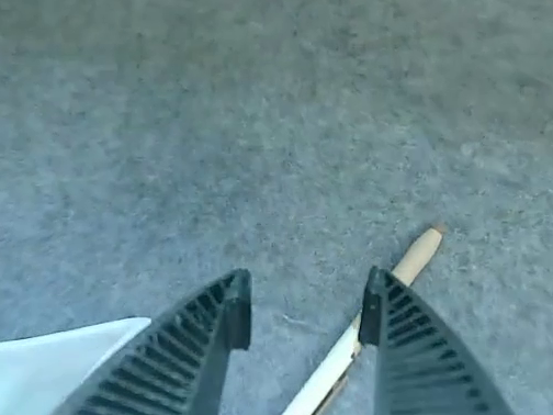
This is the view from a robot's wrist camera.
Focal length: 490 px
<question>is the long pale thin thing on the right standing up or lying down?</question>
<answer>lying down</answer>
<question>Which sits further from the lens, the spot at pixel column 483, row 68 or the spot at pixel column 535, row 277?</question>
<answer>The spot at pixel column 483, row 68.</answer>
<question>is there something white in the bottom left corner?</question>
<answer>yes, there's a white thing with a pointed corner there.</answer>
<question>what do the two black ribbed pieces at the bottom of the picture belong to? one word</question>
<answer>gripper</answer>
<question>Is the cream pencil located at column 329, row 378 less than 10cm out from the lens? (Y/N)</question>
<answer>N.</answer>
